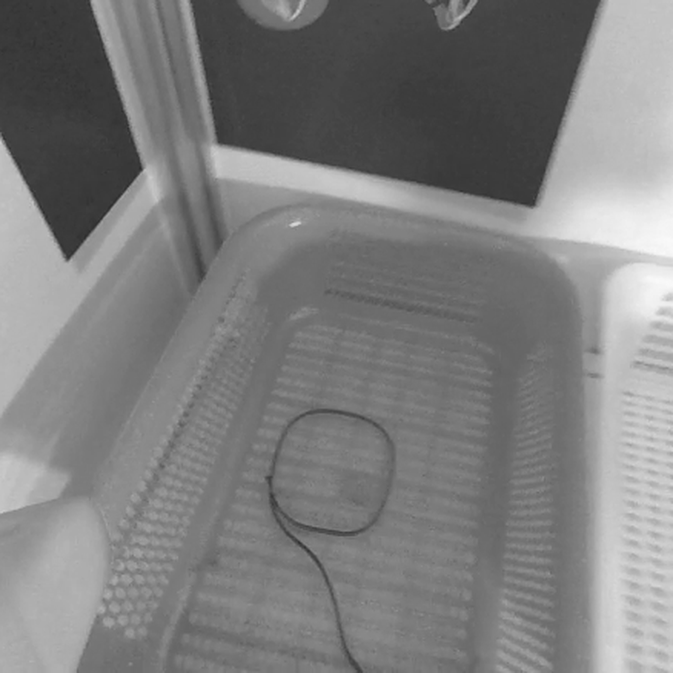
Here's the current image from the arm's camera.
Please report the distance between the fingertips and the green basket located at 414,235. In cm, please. 38.5 cm
